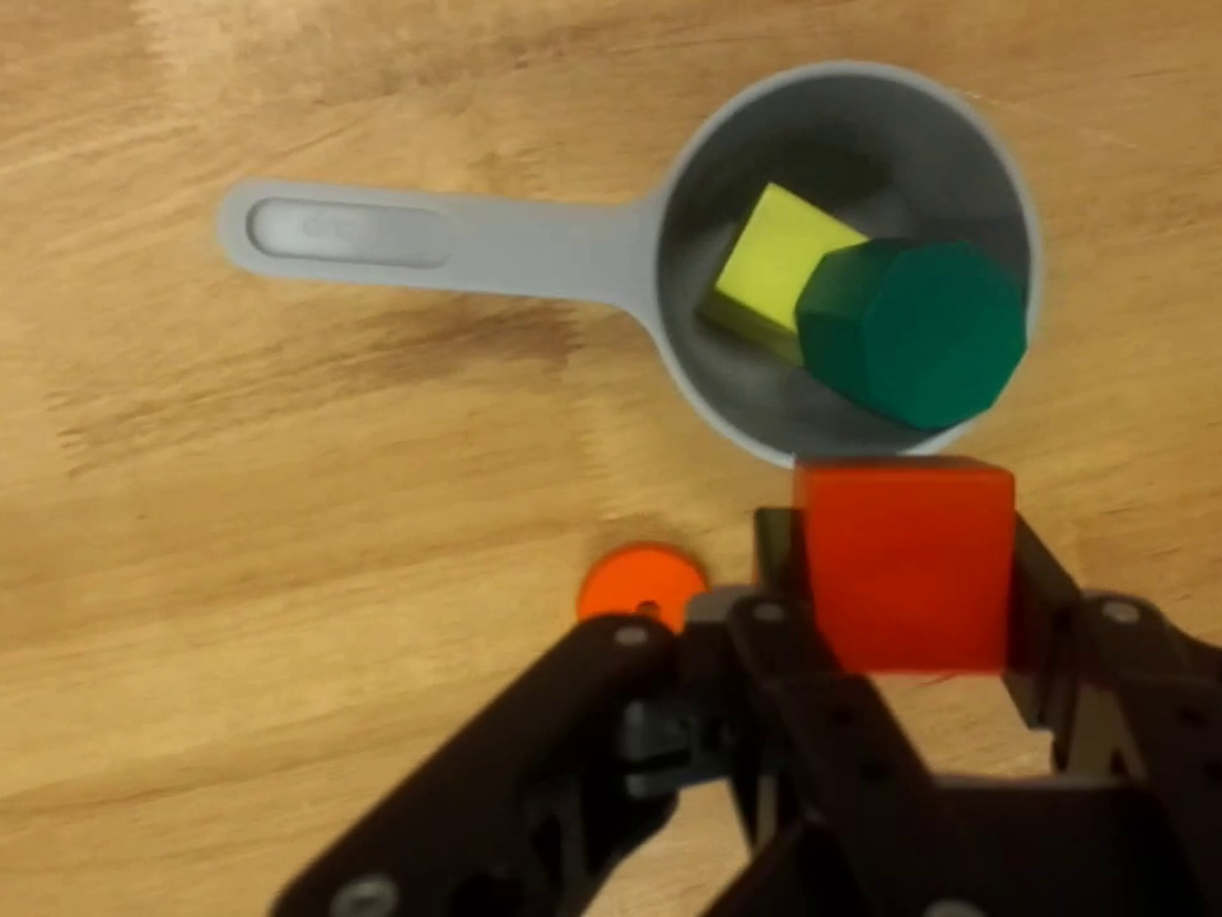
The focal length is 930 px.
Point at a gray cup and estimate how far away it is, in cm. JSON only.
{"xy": [602, 246], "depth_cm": 19.1}
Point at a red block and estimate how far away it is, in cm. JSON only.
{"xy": [908, 517], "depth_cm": 14.8}
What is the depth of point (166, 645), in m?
0.251
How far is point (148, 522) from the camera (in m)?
0.245
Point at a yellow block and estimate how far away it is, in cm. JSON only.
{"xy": [794, 233], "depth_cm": 20.3}
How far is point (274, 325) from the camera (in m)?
0.242
